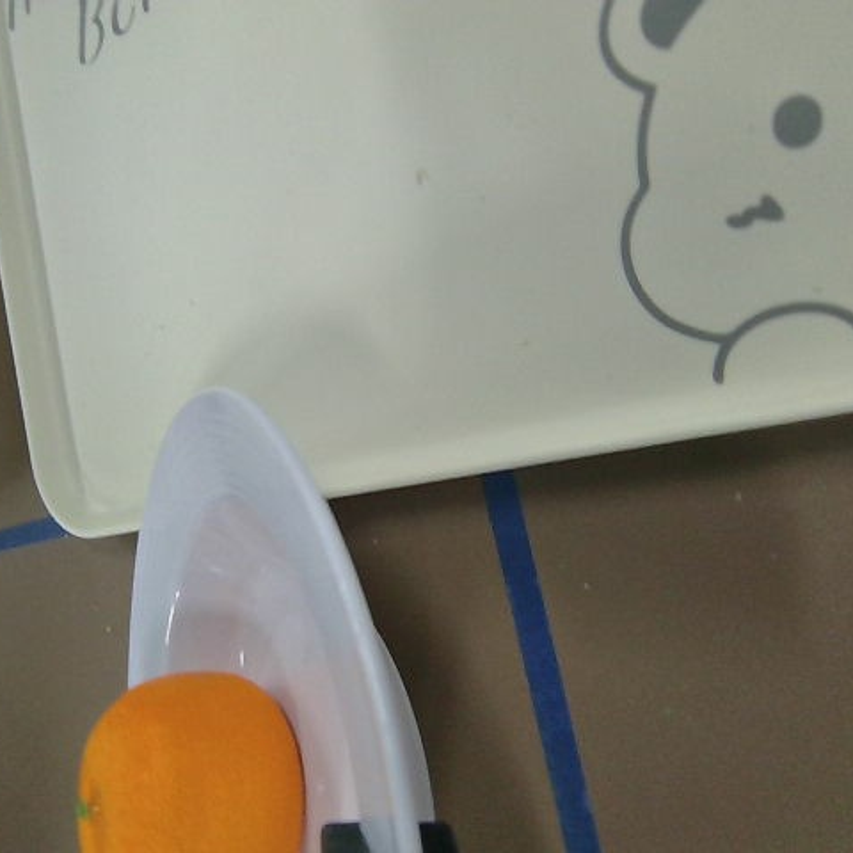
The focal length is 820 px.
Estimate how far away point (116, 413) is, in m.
0.325
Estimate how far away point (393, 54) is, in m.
0.234
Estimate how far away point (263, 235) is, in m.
0.269
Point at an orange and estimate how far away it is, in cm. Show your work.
Position in the image: (191, 763)
Opposite edges: (82, 763), (299, 763)
Size in the image = 299 - 82 = 217 px
Actual size ~ 5.7 cm
Distance from the camera = focal length * actual size / size in the image = 820 * 5.7 / 217 = 21.5 cm
